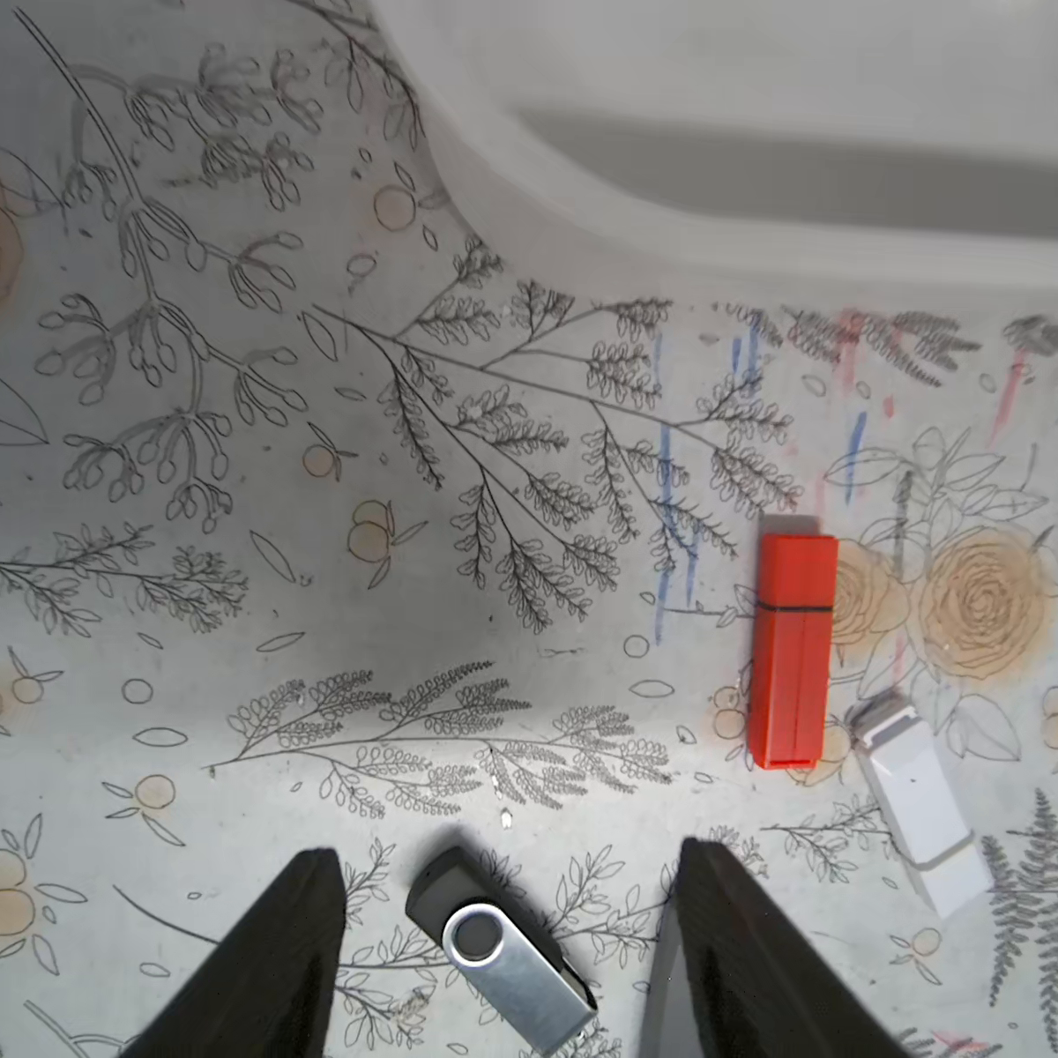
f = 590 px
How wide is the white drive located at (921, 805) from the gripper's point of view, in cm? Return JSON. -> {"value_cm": 1.9}
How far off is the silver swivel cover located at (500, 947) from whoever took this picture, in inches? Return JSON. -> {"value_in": 5.6}
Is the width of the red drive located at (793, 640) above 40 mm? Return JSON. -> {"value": false}
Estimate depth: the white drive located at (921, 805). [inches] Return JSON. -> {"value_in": 6.1}
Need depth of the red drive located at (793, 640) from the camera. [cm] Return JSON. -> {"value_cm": 14.5}
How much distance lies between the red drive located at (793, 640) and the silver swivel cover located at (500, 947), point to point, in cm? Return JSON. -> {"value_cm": 9.9}
